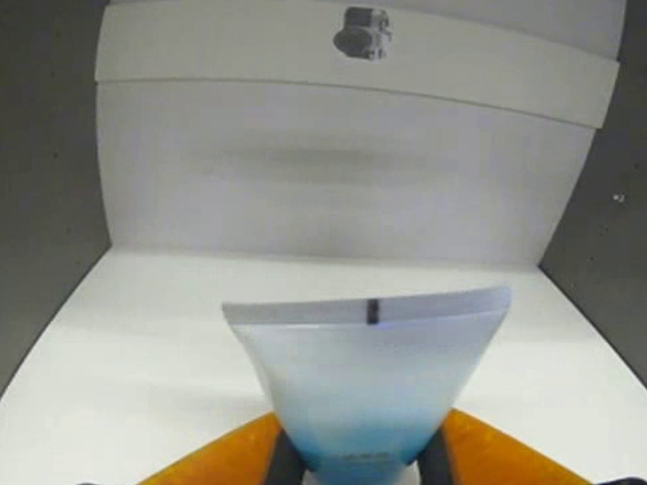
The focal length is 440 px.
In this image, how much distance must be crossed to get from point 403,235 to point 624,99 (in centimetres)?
21.3

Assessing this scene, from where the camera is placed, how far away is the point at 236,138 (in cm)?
29.8

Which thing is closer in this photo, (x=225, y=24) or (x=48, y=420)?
(x=48, y=420)

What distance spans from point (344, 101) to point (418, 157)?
2.77 inches

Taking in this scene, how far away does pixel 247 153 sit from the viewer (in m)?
0.30

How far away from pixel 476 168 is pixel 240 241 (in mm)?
190

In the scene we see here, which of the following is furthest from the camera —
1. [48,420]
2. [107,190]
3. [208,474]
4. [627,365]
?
[107,190]

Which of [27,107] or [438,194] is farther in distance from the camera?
[438,194]

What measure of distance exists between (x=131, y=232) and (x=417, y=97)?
246 millimetres

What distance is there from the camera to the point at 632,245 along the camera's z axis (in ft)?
0.79

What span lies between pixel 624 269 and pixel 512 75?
0.17 metres

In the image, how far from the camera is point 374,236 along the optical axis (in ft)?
1.10

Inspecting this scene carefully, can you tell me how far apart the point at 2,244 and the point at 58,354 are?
76mm

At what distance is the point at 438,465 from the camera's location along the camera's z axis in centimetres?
9.9

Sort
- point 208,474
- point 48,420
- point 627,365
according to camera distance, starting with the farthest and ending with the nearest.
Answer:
point 627,365 → point 48,420 → point 208,474

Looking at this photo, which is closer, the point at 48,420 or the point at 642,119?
the point at 48,420

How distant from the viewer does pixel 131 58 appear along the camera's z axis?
26.6 centimetres

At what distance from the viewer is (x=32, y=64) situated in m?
0.19

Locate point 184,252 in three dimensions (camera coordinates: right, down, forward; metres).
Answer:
(-0.109, 0.008, 0.332)

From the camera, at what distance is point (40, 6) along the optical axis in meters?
0.18

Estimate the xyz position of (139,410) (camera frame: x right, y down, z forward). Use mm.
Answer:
(-87, 88, 178)

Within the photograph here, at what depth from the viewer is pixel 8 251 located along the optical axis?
0.20 metres

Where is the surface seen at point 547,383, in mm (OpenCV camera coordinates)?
(126, 91, 213)
